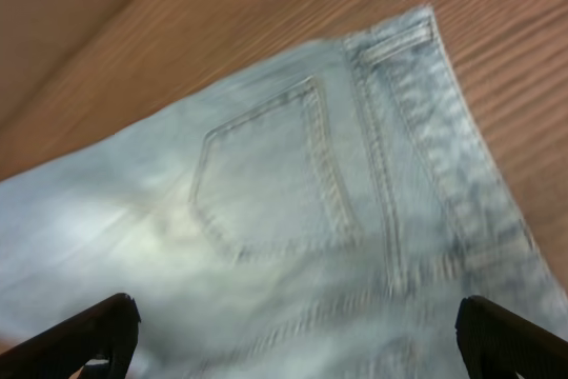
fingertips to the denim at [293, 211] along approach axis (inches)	6.8
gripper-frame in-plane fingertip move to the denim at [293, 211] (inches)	0.1 left; 2.4 down
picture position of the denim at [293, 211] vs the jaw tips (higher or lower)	higher
